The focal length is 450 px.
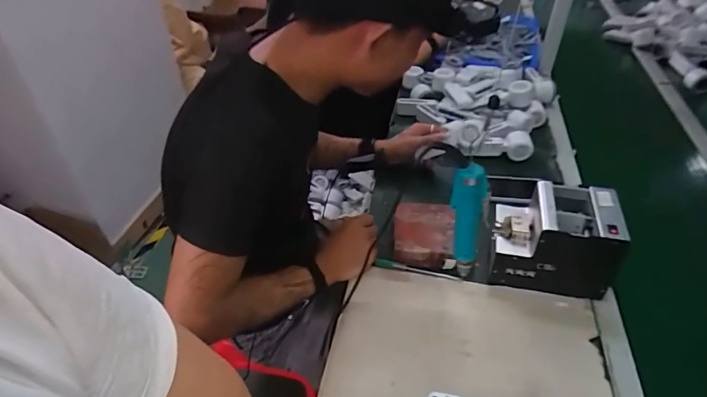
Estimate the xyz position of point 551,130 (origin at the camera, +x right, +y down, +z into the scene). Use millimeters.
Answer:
(470, -160, 1055)

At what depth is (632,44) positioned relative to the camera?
1.377 meters

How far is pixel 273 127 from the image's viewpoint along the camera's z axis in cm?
62.0

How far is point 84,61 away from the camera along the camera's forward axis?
4.093 ft

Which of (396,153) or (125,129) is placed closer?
(396,153)

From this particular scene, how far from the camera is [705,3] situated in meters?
1.290

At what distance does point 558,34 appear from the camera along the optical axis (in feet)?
4.427

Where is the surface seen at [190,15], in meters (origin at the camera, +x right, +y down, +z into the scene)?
(-0.738, -0.829, 2.018)

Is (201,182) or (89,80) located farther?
(89,80)

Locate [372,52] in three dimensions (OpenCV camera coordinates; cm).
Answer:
(2.5, -19.4, 59.1)

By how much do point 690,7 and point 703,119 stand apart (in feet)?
1.200

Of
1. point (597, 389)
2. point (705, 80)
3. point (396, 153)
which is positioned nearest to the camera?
point (597, 389)

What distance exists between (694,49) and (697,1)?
203 millimetres

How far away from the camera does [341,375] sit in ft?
2.103

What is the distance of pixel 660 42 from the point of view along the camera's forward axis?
1.311 meters

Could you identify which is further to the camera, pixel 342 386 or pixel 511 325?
pixel 511 325

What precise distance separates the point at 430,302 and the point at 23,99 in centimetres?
101.7

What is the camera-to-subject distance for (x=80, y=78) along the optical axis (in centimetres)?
126.4

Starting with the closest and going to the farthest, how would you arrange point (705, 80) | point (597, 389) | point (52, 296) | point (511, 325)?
point (52, 296), point (597, 389), point (511, 325), point (705, 80)

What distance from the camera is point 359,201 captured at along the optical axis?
1372 mm

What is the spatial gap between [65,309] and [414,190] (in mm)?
849

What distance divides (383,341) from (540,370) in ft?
0.741

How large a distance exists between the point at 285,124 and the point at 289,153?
0.144ft
